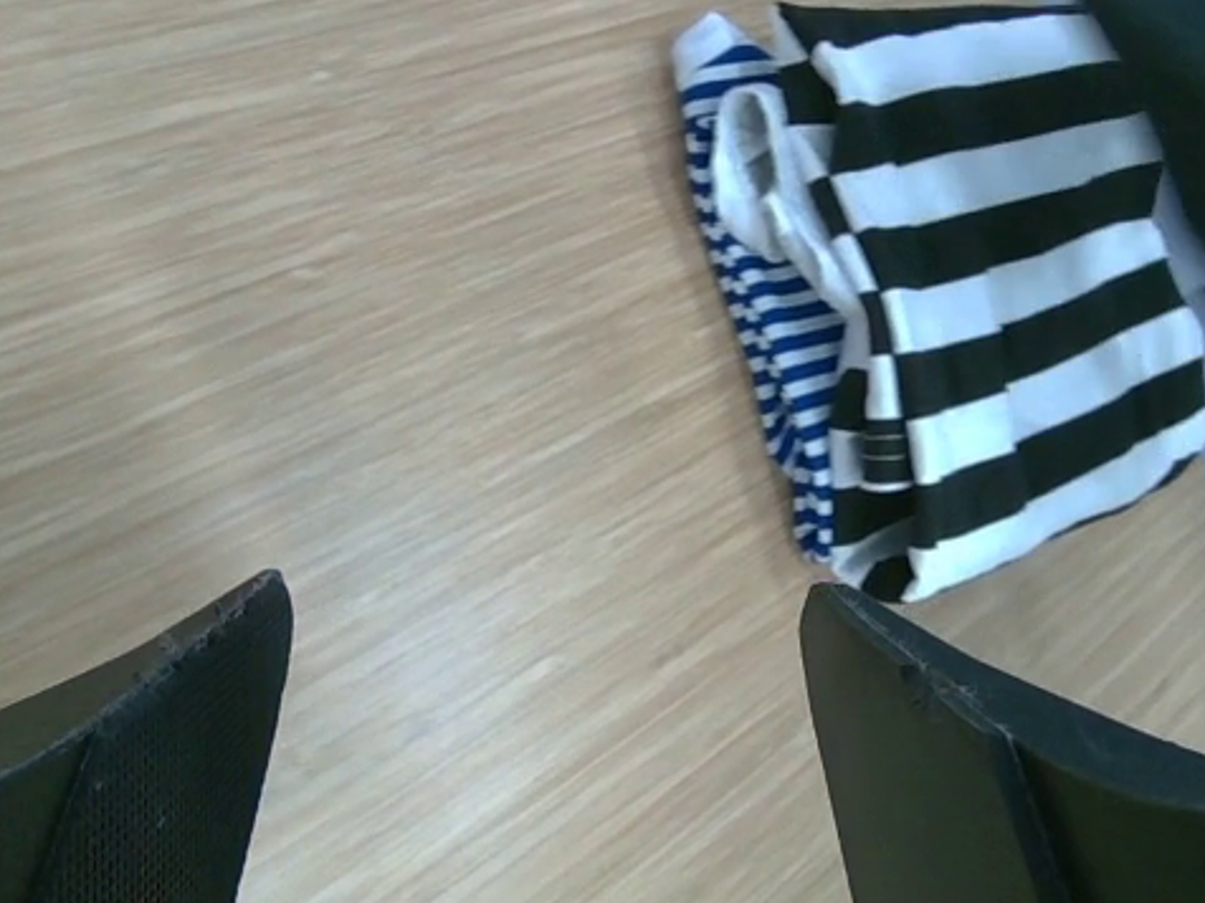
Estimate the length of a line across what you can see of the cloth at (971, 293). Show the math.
True span ≈ 17.5 cm
Edges: (880, 11), (1051, 538)
Span in pixels = √((1051 - 880)² + (538 - 11)²) = 554 px
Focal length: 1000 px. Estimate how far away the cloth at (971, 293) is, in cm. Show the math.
Distance = focal length · true span / span in pixels = 1000 · 17.5 / 554 = 31.6 cm
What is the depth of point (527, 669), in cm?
28.7
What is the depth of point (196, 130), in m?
0.26
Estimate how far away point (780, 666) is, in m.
0.33
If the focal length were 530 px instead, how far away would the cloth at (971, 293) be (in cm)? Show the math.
Distance = focal length · true span / span in pixels = 530 · 17.5 / 554 = 16.7 cm
